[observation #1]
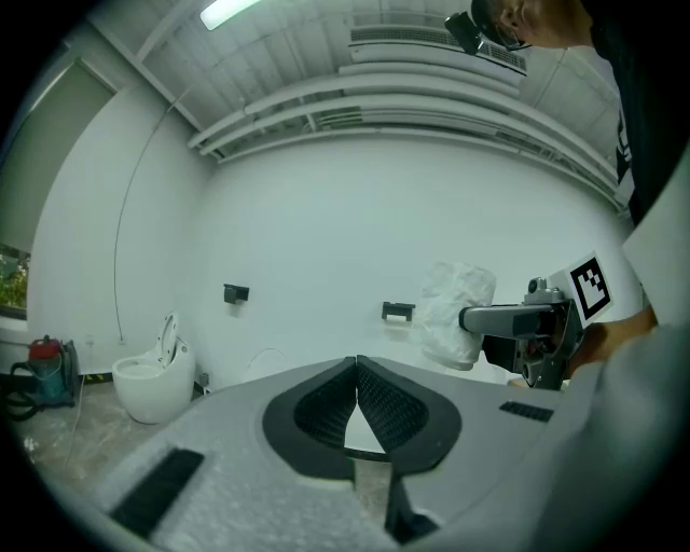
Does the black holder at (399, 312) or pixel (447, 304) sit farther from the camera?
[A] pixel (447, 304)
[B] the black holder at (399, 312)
[B]

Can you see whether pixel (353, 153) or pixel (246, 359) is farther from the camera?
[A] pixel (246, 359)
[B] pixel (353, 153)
[B]

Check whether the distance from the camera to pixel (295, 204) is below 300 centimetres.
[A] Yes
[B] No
[A]

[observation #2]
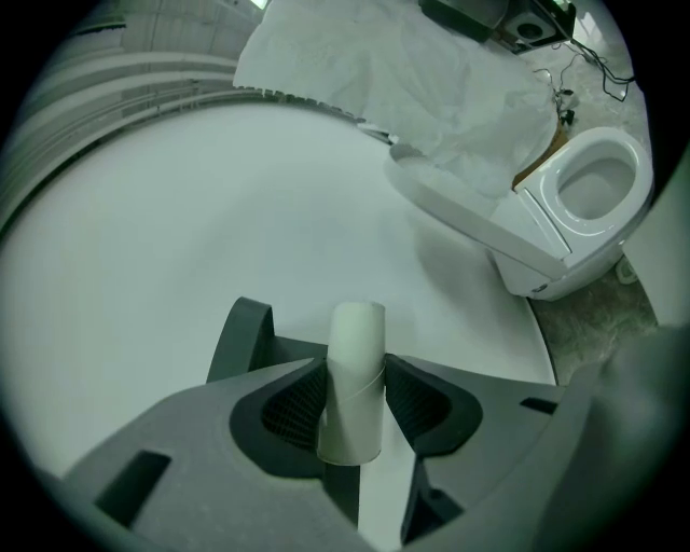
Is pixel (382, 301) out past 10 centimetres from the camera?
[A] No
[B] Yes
[B]

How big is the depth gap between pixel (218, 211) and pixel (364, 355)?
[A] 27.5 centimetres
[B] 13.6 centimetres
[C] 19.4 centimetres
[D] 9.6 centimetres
[B]

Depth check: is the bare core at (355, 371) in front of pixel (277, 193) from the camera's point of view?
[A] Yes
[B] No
[A]

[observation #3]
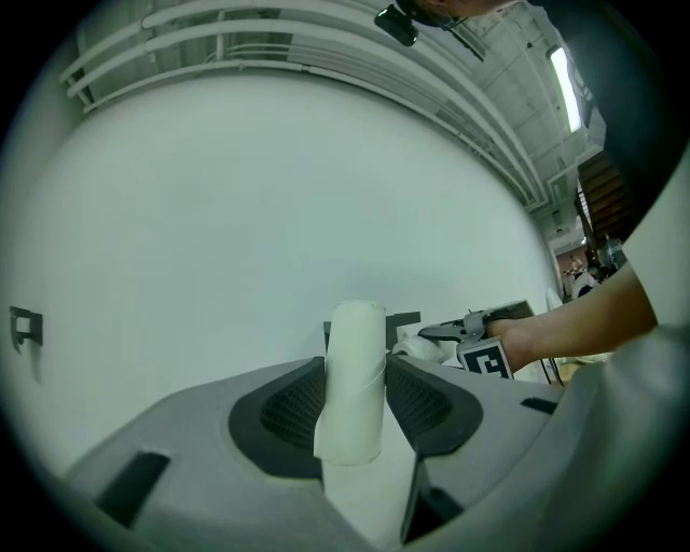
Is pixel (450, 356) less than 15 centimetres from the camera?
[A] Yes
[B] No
[B]

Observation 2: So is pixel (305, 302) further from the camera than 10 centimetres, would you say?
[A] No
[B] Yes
[B]

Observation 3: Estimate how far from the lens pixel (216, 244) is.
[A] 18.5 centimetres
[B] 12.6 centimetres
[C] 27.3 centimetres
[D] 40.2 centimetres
[C]

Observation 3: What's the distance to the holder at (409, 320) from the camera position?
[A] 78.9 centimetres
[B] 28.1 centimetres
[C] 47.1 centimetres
[B]

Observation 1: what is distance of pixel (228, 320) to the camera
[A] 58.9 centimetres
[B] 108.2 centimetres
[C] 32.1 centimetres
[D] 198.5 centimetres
[B]

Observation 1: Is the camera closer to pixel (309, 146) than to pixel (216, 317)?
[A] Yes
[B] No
[B]

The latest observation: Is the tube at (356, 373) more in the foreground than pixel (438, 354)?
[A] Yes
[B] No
[A]

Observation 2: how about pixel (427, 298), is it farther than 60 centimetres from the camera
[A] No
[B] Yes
[A]

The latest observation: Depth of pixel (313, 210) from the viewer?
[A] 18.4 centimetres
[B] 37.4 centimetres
[B]

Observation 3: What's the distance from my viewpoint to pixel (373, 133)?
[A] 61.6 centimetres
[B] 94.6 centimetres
[A]

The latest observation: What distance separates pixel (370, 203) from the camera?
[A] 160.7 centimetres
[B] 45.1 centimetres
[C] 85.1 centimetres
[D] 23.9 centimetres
[B]

